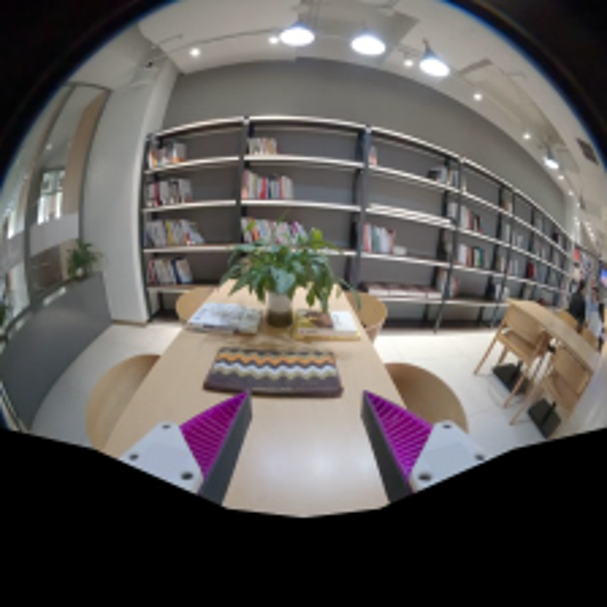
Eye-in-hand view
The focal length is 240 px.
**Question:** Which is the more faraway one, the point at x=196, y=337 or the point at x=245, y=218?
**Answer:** The point at x=245, y=218

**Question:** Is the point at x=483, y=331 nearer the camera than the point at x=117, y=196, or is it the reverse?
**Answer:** The point at x=117, y=196

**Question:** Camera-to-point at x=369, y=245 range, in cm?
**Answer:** 224 centimeters

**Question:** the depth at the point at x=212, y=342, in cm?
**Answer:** 72 centimeters

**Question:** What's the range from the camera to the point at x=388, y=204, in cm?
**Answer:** 217 centimeters

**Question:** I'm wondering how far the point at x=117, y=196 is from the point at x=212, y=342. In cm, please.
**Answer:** 217 centimeters

